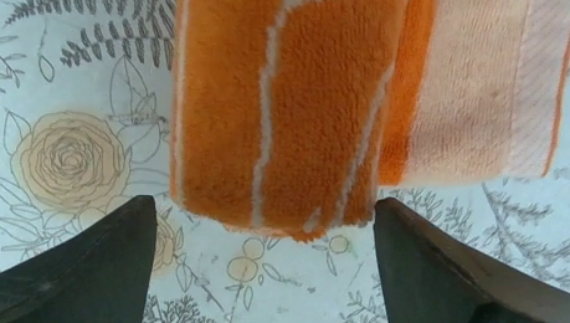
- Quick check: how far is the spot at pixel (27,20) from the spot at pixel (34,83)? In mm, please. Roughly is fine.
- ~22mm
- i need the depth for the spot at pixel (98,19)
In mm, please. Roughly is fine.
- ~189mm
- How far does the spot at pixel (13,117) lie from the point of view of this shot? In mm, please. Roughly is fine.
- ~191mm
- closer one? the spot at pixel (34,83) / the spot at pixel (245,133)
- the spot at pixel (245,133)
